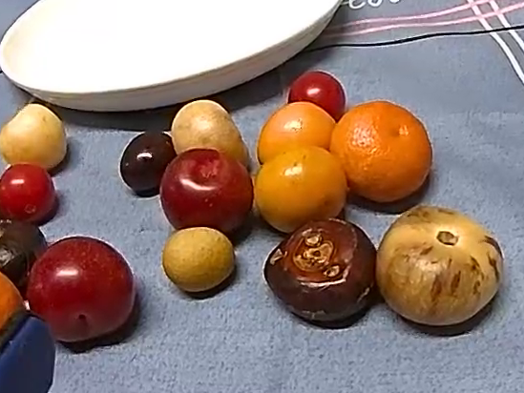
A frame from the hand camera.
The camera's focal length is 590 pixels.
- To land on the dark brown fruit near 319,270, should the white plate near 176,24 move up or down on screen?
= down
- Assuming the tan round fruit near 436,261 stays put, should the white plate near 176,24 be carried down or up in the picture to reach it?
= down
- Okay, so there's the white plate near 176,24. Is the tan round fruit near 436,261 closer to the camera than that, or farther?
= closer
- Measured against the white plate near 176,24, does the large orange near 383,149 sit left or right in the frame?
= right
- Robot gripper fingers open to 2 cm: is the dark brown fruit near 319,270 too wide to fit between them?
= Yes.
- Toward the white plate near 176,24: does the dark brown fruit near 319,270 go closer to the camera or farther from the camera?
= farther
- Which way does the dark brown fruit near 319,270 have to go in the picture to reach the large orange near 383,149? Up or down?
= up
